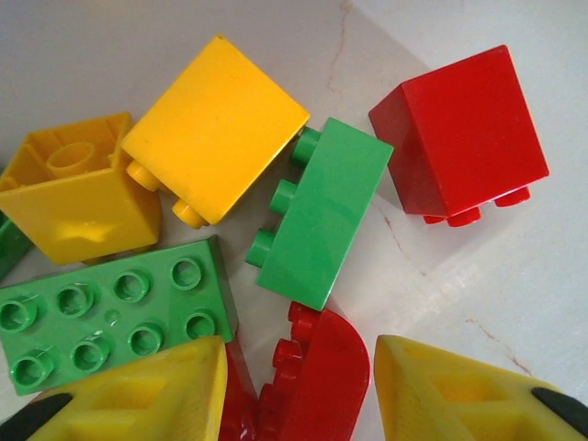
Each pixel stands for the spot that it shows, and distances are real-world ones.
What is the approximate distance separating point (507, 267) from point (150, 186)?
125 mm

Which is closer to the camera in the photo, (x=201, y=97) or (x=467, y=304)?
(x=201, y=97)

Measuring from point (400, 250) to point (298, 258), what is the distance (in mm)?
50

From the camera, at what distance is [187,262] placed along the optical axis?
10.4cm

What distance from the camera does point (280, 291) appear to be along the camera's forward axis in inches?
3.71

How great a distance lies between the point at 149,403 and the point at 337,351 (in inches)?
1.88

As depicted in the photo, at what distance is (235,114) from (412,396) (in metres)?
0.074

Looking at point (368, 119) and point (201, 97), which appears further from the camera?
point (368, 119)

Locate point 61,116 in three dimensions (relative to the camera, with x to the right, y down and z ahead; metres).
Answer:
(-0.077, -0.034, 0.118)

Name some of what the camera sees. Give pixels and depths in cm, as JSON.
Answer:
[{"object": "red rounded brick", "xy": [317, 372], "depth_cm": 9.8}, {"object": "yellow brick", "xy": [216, 124], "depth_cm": 9.1}, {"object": "green brick", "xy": [322, 216], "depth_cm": 9.4}]

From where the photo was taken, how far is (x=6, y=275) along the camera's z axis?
0.386ft

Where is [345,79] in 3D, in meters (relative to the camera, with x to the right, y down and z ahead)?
(0.018, -0.049, 0.125)

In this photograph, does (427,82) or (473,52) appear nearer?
(427,82)

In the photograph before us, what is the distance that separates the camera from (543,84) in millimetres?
130

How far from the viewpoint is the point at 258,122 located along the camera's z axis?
9.2cm

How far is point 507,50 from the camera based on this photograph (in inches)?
3.77

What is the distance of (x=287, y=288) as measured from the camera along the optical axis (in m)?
0.094

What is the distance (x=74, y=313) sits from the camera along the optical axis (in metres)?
0.099
